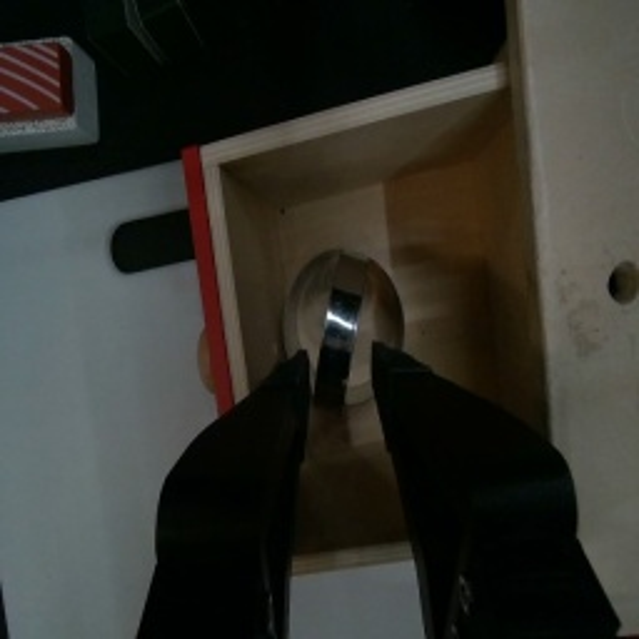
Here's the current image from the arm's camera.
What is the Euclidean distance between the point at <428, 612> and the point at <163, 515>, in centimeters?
7.1 cm.
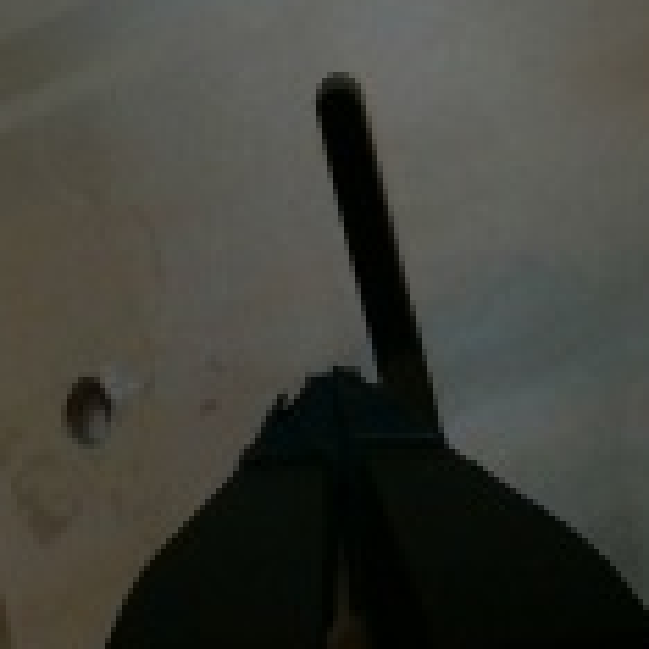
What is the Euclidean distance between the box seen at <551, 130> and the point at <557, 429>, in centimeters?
3.6 cm.
